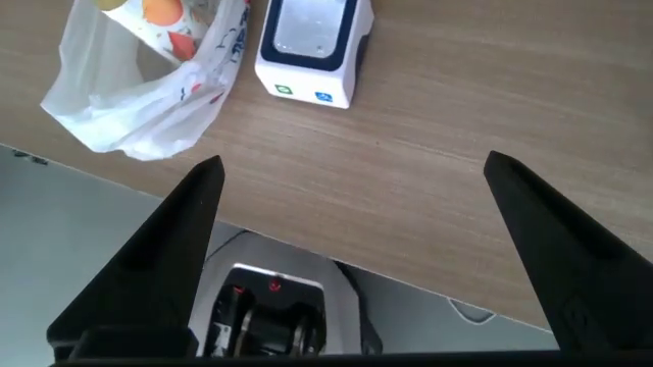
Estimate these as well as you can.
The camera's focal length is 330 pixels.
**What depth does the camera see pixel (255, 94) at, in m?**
0.397

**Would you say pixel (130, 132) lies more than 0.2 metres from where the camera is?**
yes

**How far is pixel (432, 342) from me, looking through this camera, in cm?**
92.4

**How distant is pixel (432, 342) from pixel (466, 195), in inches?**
29.2

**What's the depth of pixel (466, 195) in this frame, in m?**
0.341

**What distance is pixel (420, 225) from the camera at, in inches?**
13.5

